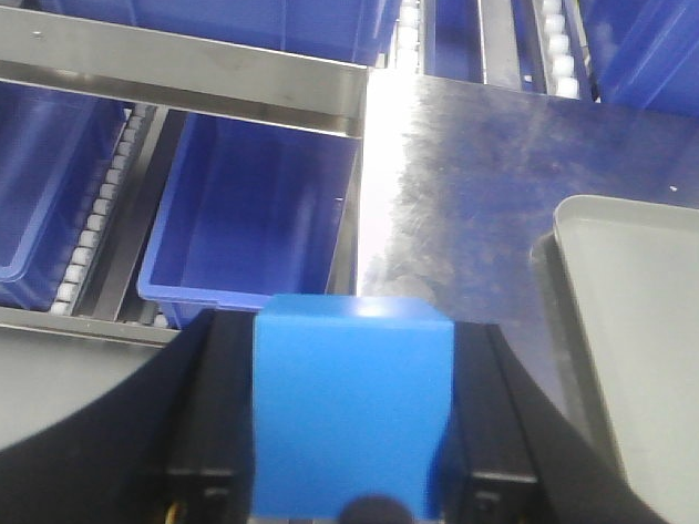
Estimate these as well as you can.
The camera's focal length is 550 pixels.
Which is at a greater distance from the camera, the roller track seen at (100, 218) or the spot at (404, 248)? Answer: The roller track seen at (100, 218)
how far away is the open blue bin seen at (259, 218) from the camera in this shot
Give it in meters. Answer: About 1.011 meters
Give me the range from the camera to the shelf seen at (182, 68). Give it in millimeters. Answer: About 514 millimeters
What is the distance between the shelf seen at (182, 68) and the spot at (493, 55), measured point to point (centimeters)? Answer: About 30.0 centimeters
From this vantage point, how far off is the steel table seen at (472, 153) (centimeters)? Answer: About 43.0 centimeters
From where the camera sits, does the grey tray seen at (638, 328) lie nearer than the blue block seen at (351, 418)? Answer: Nope
